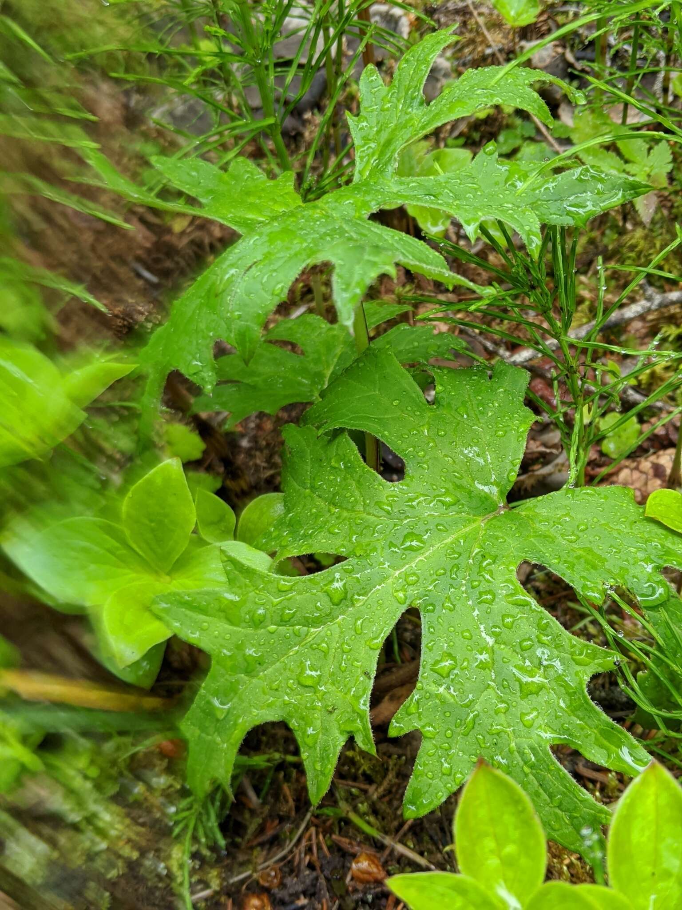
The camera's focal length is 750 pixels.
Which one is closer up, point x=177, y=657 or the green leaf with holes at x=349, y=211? The green leaf with holes at x=349, y=211.
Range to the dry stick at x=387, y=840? 28.9 centimetres.
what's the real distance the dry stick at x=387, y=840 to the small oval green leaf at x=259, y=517 13.5 centimetres.
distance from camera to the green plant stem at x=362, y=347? 30.5 centimetres.
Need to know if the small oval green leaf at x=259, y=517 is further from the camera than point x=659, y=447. No.
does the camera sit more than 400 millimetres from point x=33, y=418 No.
